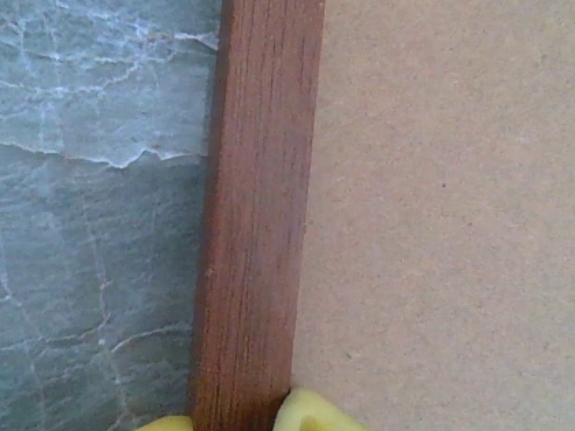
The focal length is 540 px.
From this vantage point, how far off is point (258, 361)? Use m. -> 0.090 m
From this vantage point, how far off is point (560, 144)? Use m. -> 0.117 m
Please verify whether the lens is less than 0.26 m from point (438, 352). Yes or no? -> Yes
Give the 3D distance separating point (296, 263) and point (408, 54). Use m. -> 0.048 m
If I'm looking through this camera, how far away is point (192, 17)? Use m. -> 0.098 m
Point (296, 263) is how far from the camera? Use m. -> 0.092 m
